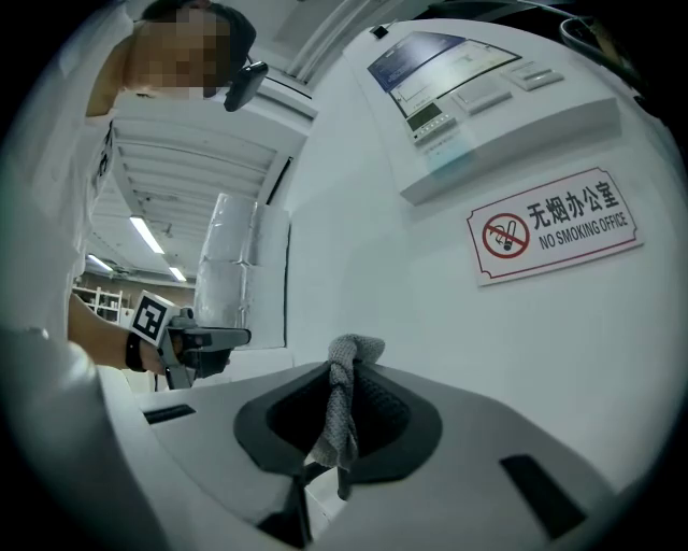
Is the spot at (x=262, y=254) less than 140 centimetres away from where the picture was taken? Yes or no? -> yes
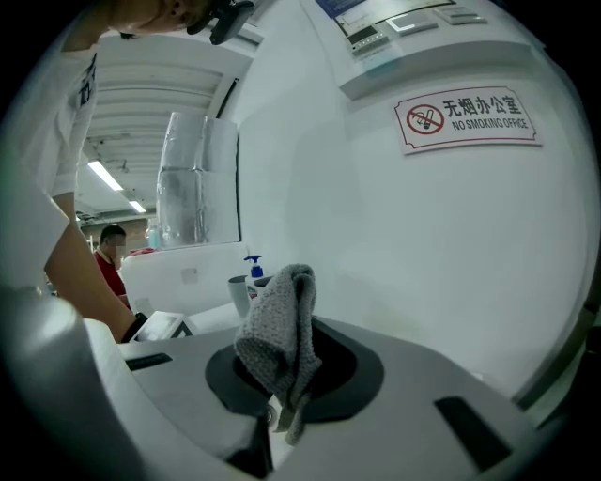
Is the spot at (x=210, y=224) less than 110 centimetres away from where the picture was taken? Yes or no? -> yes
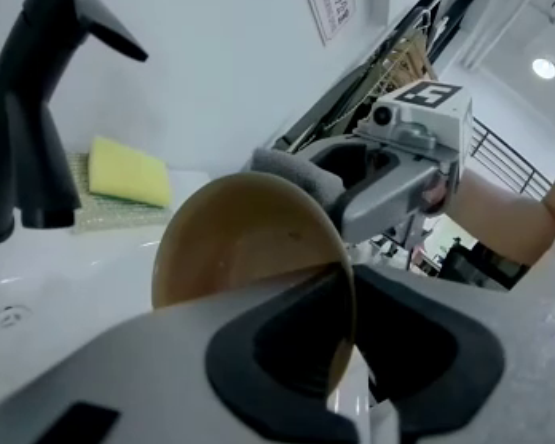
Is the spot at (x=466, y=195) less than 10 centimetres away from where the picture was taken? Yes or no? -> no
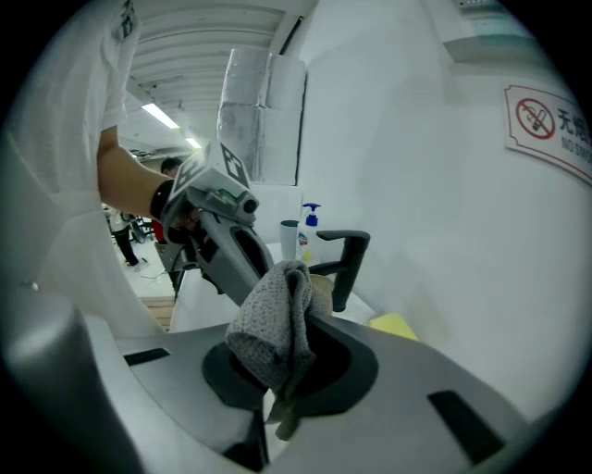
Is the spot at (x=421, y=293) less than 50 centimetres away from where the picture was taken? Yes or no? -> yes
